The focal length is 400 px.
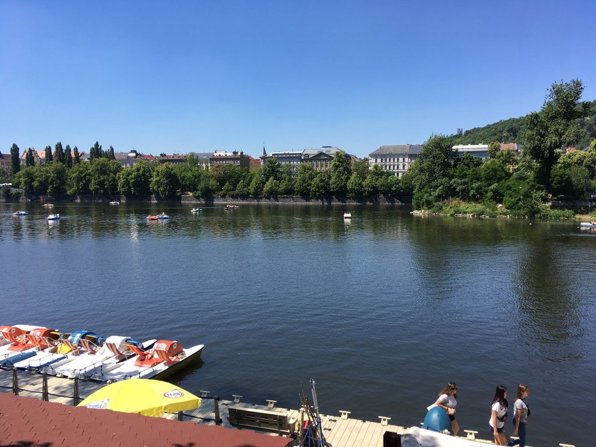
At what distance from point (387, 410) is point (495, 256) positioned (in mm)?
36421

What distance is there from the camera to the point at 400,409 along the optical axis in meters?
16.8

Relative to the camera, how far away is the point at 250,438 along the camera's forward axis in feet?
33.0

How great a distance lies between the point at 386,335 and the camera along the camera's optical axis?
24422 mm

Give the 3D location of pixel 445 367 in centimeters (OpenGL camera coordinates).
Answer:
(745, -729, -2042)

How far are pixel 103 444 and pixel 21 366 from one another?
514 inches

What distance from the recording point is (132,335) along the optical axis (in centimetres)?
2503

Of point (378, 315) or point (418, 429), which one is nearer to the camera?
point (418, 429)

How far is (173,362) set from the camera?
19766 millimetres

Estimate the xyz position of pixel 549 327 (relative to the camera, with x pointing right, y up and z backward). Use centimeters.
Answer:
(1602, -662, -2572)

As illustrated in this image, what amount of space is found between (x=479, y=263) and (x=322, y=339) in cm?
2676

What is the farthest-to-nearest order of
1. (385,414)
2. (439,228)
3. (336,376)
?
1. (439,228)
2. (336,376)
3. (385,414)

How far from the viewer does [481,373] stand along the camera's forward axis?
19781mm

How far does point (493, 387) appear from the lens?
60.7 ft

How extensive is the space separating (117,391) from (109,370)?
7.27 meters

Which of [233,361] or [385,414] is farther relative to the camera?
[233,361]

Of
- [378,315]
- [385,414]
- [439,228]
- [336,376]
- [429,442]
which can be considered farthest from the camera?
[439,228]

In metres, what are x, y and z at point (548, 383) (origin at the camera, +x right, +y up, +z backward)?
(11.78, -7.54, -18.95)

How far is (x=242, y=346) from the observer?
23172 mm

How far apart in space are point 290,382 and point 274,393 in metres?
1.18

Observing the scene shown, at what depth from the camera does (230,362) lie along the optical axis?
69.9ft

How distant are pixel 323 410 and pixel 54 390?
11188 millimetres

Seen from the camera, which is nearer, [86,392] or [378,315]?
[86,392]
